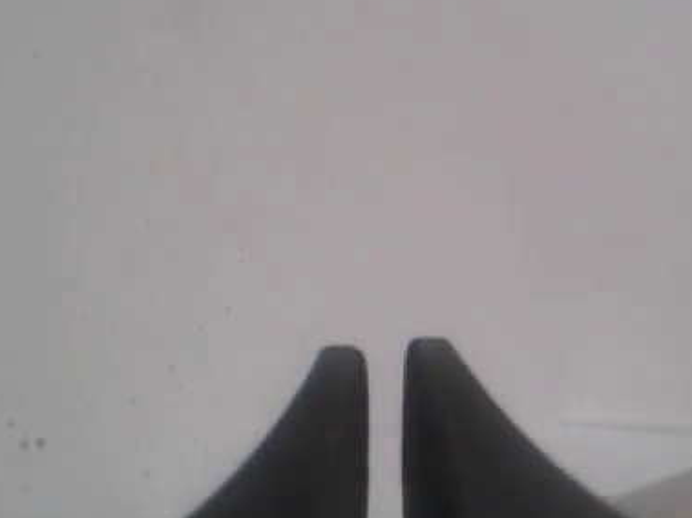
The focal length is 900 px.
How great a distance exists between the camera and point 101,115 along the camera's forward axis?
2.038ft

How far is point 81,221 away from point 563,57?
1.347 ft

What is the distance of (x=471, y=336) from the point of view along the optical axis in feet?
2.30

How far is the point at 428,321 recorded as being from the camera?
68.9cm

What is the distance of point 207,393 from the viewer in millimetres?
633

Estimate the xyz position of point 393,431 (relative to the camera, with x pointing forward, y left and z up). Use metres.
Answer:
(0.091, -0.005, -0.017)

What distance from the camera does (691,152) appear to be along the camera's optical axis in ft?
2.56

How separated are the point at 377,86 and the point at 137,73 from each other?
0.18m

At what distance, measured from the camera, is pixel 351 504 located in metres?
0.08

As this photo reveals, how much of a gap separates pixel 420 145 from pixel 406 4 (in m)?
0.11

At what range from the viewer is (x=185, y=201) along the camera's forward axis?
636 mm

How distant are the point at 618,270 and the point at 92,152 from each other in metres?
0.43

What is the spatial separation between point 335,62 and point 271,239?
14.5 cm

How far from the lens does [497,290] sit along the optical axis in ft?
2.33

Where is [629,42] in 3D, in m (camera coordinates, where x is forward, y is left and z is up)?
(0.766, -0.247, 0.189)

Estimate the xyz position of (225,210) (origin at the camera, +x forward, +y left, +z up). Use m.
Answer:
(0.644, 0.086, 0.035)

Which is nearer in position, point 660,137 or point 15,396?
point 15,396

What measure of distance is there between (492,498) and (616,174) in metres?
0.72

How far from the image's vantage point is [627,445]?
0.57 meters
